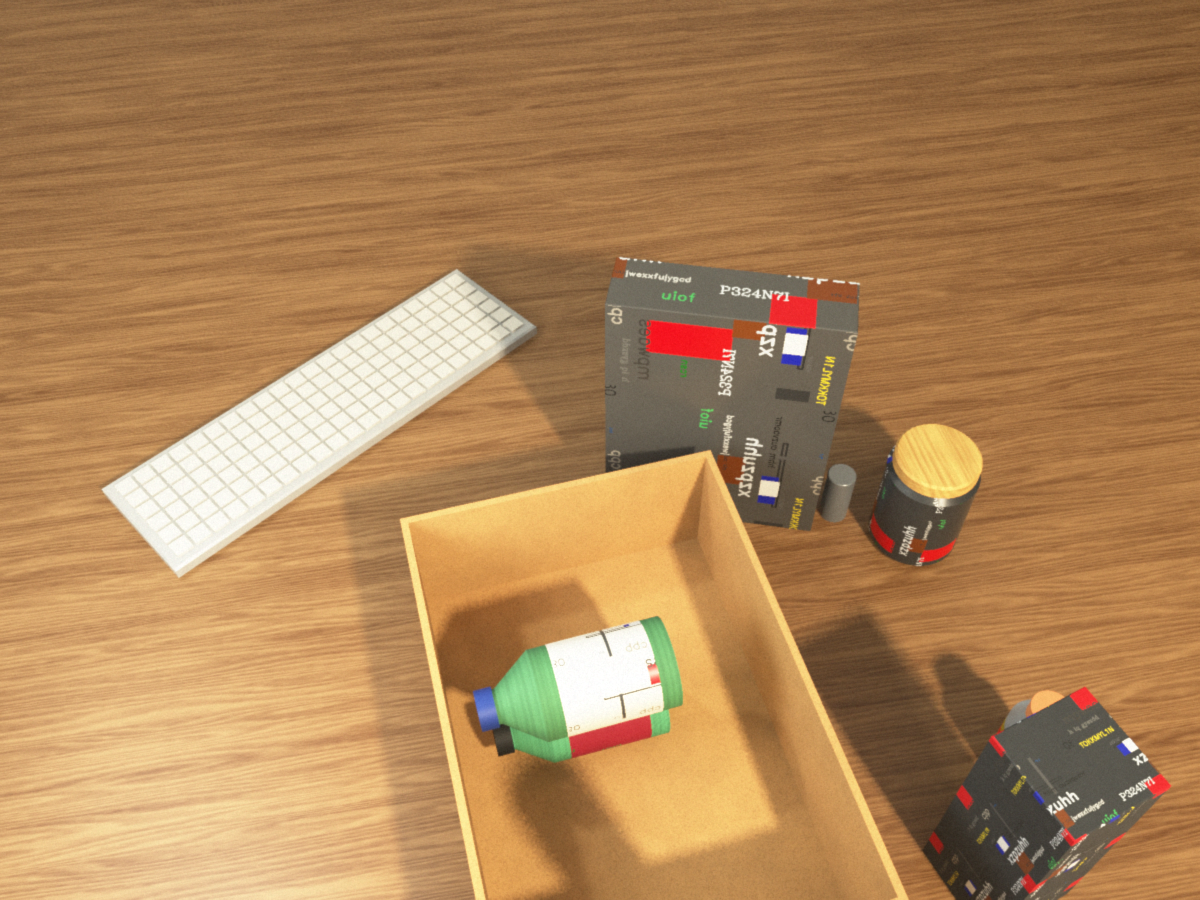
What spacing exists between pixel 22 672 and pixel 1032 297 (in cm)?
105.9

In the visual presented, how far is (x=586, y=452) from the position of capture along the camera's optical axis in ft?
3.538

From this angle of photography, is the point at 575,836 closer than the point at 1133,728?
Yes

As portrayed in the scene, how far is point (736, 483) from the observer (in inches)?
38.63

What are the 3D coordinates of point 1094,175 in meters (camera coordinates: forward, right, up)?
(1.350, 0.601, 0.334)

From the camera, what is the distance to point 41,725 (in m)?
0.900

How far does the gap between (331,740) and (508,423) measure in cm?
35.8

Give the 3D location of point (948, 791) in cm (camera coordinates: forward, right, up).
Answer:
(86.0, 27.0, -26.4)

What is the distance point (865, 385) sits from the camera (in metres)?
1.132

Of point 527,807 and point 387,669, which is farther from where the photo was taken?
point 387,669

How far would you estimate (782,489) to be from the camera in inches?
38.45

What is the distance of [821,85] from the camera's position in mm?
1478

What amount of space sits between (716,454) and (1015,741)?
14.27 inches

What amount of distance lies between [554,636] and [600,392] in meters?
0.287

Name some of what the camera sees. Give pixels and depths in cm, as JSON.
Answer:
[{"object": "jar", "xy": [925, 494], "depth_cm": 91.5}, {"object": "bottle", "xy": [586, 682], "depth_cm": 78.1}]

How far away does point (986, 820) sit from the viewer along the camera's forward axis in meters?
0.723

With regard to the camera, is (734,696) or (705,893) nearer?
(705,893)

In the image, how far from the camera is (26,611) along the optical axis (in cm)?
96.9
